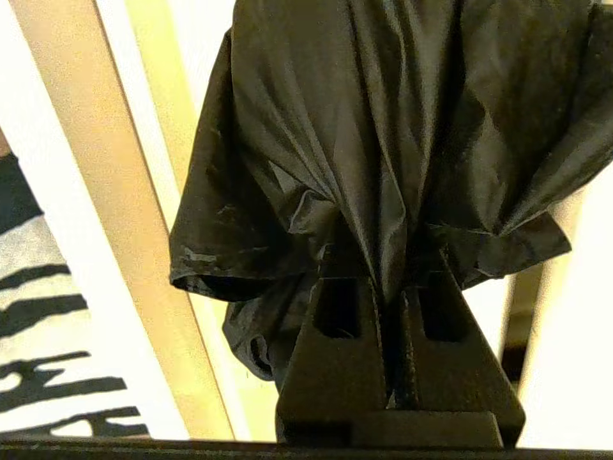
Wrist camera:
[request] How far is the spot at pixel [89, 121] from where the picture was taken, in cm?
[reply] Maybe 17.3 centimetres.
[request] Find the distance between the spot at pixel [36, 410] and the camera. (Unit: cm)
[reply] Somewhere near 78.7 centimetres.
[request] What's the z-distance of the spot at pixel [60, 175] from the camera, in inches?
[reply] That's 6.4 inches.
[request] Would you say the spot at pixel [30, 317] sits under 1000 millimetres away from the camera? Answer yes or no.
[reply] Yes
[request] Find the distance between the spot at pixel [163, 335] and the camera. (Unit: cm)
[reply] It's about 22.5 centimetres away.
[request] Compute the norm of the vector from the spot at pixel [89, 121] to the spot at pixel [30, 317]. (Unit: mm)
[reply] About 652 millimetres.
